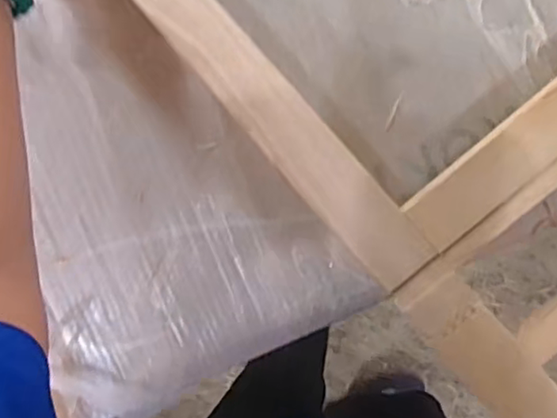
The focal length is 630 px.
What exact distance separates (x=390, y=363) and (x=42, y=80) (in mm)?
956

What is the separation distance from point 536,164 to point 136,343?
0.337m

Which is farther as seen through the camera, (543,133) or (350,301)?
(350,301)

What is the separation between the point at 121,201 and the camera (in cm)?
50.2

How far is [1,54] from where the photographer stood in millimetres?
387

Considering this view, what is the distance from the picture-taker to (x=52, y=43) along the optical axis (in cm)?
48.9

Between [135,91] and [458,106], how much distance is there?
24.9cm

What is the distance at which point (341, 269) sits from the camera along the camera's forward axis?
0.506m

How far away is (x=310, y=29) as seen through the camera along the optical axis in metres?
0.487

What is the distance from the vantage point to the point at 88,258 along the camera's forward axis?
1.647 feet

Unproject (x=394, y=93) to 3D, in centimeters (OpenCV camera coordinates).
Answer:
(8.9, -8.8, 49.3)

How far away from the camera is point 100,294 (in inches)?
19.98

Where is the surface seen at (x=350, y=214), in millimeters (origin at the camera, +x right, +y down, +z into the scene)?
(52, 5, 463)

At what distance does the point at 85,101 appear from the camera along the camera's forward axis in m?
0.493

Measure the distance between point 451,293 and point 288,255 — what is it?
0.129 metres

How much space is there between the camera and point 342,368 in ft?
4.164

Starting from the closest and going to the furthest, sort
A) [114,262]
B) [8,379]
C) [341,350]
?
1. [8,379]
2. [114,262]
3. [341,350]

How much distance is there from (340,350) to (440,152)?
0.843 m

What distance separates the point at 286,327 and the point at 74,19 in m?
0.293

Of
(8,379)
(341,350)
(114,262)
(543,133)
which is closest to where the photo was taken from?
(8,379)

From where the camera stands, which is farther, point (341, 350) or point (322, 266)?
point (341, 350)

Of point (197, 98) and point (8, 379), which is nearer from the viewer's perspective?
point (8, 379)

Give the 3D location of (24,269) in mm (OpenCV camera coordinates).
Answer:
(-146, 35, 361)
